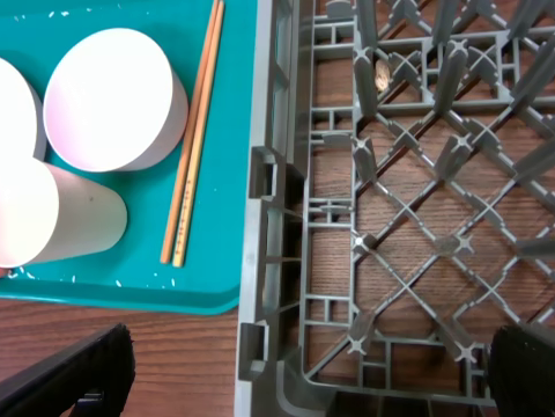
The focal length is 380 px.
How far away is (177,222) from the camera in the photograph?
1.080 ft

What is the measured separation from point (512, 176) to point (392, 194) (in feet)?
0.283

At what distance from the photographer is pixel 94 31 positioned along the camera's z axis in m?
0.389

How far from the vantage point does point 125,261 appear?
34.3 centimetres

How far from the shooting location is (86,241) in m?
0.302

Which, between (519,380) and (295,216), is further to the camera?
(295,216)

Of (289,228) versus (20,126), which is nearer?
(289,228)

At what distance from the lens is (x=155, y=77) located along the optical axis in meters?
0.328

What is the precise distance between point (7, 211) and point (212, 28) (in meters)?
0.218

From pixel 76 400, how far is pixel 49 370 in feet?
0.035

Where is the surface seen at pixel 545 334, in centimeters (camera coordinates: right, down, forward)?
(17.0, 8.0, 22.3)

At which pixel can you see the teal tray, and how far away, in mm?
[117, 289], 339 mm

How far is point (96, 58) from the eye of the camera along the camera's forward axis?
33.2cm

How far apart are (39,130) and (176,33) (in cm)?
15.7

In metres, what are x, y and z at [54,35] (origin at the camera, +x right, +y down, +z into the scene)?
(-0.228, -0.178, 0.404)

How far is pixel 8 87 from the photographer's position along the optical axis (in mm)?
390

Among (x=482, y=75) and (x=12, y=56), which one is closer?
(x=482, y=75)

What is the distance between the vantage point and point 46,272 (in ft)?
1.203
